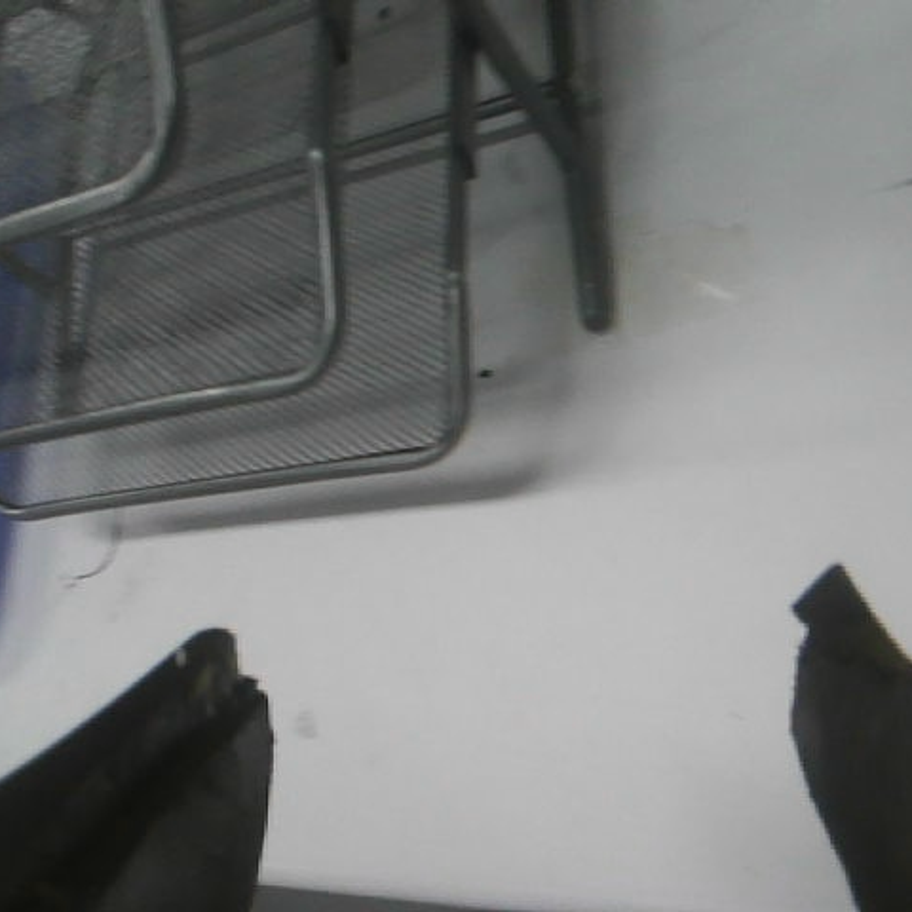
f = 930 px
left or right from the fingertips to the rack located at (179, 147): Left
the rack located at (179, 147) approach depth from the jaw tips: 4.6 inches
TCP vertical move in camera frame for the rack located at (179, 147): Up
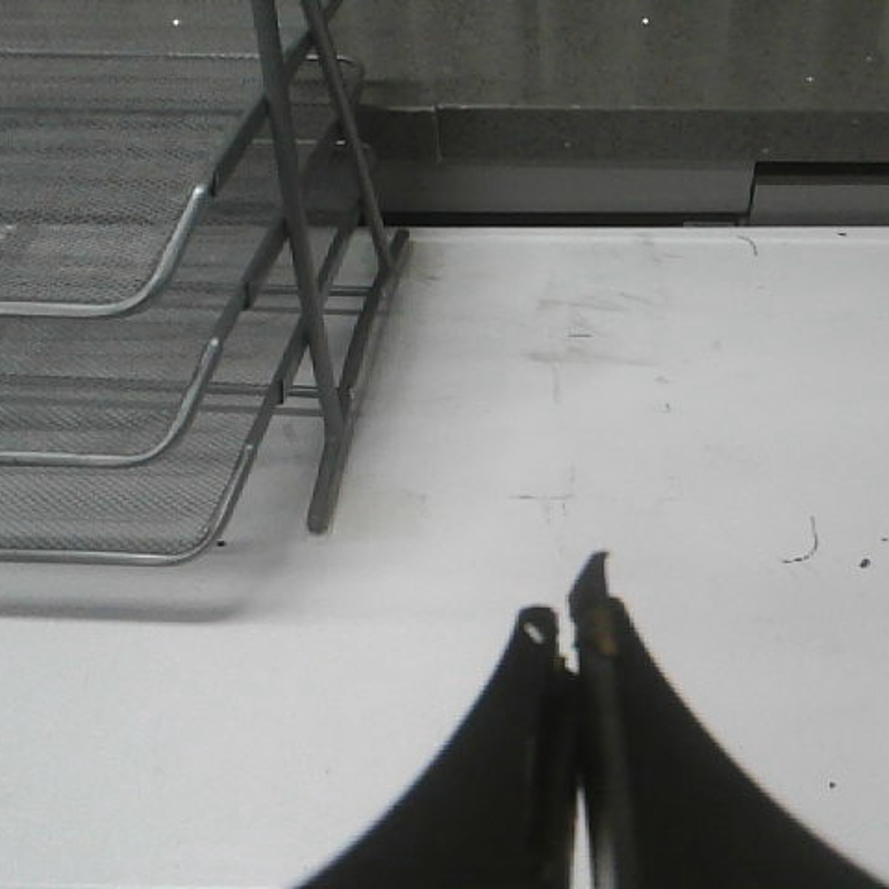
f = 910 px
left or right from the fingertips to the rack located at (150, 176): Left
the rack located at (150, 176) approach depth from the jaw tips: 12.8 inches
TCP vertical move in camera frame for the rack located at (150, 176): Up
